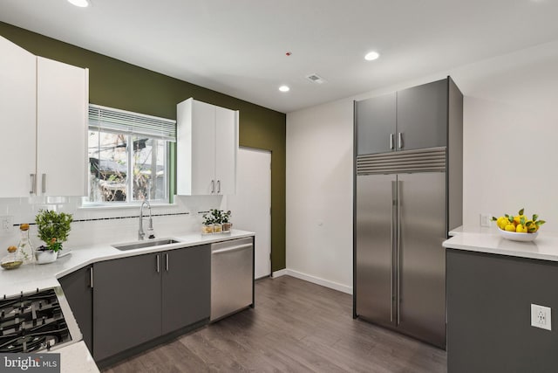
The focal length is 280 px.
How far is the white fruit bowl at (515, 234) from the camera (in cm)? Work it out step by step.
Edge pixels: (499, 233), (537, 236)
Actual span ≈ 25.7 cm
Span in pixels = √((537 − 499)² + (236 − 233)²) = 38 px
Depth = focal length × actual span ÷ span in pixels = 280 × 25.7 ÷ 38 = 189.4 cm
